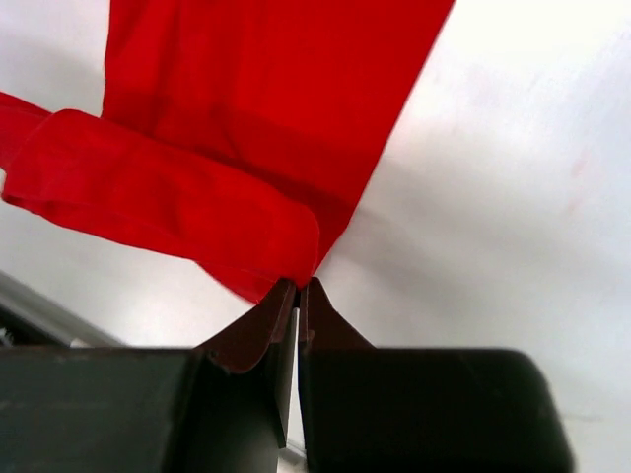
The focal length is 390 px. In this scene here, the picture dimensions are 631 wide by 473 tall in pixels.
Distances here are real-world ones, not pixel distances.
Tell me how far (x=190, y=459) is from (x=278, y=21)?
24.3 cm

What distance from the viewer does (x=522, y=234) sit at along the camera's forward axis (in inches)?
8.58

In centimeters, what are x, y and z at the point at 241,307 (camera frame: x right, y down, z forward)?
(-6.1, 5.3, 31.4)

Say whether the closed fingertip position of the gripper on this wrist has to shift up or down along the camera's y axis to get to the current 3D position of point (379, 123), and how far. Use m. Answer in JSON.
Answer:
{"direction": "up", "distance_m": 0.086}

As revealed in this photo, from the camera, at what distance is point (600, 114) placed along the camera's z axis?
0.611 feet

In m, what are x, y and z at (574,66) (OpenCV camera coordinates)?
(0.124, -0.085, 0.183)

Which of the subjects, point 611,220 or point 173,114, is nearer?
point 611,220

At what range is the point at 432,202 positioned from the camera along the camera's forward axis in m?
0.23

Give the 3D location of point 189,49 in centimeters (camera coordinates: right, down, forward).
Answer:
(-8.3, -12.7, 25.3)

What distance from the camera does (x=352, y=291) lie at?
0.27 meters

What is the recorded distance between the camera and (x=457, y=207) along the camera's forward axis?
22.6 cm

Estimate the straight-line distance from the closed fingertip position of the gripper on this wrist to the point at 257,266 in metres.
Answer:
0.04

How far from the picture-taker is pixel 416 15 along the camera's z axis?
0.20m

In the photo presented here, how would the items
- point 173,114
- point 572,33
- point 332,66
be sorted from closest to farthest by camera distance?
point 572,33 < point 332,66 < point 173,114

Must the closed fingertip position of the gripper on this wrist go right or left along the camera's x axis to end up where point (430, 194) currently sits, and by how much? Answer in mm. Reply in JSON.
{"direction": "right", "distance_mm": 74}

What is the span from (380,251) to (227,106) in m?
0.14

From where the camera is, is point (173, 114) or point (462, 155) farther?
point (173, 114)

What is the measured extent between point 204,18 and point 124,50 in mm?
72

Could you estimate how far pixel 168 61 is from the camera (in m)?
0.26

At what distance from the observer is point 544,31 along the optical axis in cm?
18.3

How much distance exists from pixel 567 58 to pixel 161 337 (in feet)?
1.21

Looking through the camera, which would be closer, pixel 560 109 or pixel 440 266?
pixel 560 109

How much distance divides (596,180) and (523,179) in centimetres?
3.4

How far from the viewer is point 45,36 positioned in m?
0.29

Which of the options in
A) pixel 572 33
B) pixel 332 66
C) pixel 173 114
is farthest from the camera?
pixel 173 114

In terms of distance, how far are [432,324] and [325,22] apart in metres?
0.20

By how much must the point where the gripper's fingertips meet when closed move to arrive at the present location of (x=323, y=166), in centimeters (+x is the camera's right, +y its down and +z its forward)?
(1.1, -6.5, 9.7)
